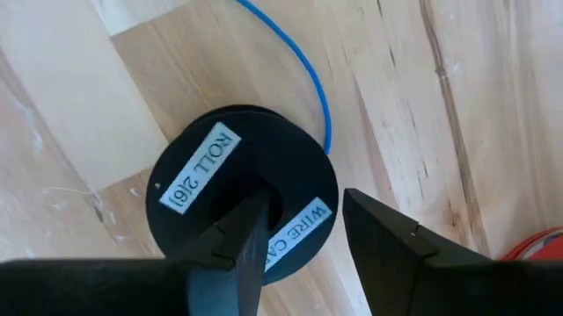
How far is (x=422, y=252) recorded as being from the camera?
0.061 metres

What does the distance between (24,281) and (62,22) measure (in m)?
0.099

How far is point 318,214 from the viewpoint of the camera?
0.104 metres

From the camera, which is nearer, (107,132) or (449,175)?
(107,132)

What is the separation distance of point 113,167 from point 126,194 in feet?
0.040

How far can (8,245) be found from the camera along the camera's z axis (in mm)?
112

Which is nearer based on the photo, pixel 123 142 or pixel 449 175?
pixel 123 142

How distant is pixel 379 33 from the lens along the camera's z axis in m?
0.114

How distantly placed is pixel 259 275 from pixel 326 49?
0.283 ft

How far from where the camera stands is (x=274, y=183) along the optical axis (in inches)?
3.88

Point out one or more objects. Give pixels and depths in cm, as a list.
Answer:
- black round puck (238, 188): 9.8 cm

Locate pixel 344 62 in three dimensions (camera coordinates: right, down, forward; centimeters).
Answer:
(2.6, -3.8, 11.5)

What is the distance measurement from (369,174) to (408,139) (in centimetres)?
2.4

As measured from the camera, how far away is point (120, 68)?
10.3cm

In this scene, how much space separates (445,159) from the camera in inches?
5.21

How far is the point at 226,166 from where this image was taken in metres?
0.096

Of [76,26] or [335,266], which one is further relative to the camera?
[335,266]

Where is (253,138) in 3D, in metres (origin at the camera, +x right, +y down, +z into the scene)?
(-0.009, -0.006, 0.095)
